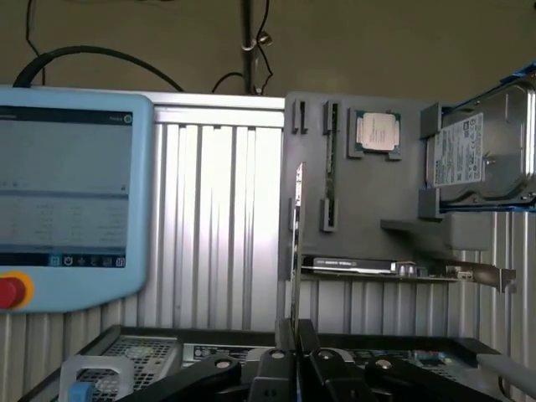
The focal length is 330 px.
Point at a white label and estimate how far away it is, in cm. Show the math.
Position in the image: (458, 141)
Endpoints: (458, 122), (458, 183)
Span in the image = 183 - 122 = 61 px
Physical span ~ 6.1 cm
Depth = focal length * physical span / span in the image = 330 * 6.1 / 61 = 33.0 cm
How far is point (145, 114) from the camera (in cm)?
34.6
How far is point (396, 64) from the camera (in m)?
1.290
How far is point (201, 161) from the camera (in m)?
0.383
